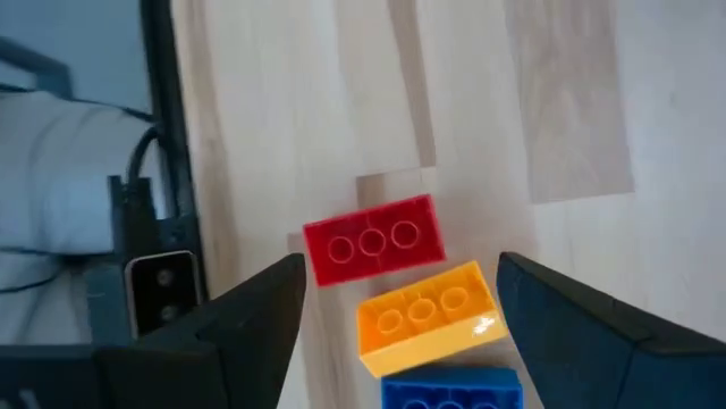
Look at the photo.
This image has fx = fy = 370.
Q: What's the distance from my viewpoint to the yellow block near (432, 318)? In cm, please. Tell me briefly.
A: Somewhere near 16.8 cm.
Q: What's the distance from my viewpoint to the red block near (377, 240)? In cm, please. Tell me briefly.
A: Somewhere near 17.8 cm.
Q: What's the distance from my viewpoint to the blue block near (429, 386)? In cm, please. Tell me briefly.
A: Somewhere near 17.1 cm.
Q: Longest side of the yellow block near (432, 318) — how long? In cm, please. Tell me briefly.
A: 6.6 cm end to end.
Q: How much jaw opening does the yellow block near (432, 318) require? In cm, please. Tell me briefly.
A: I'd say 3.5 cm.
